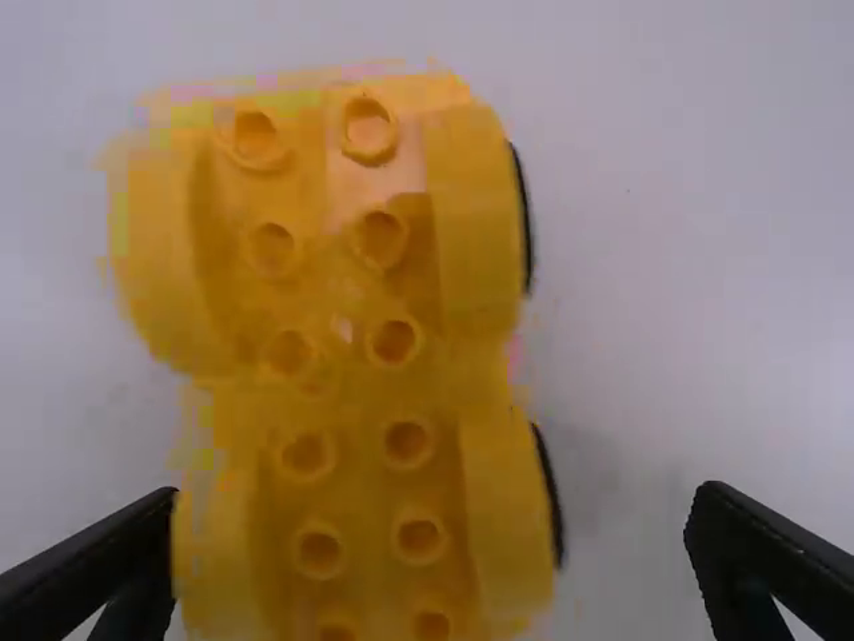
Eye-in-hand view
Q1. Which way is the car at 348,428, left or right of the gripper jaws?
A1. From what I can see, left.

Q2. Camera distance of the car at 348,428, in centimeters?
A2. It's about 8 cm away.

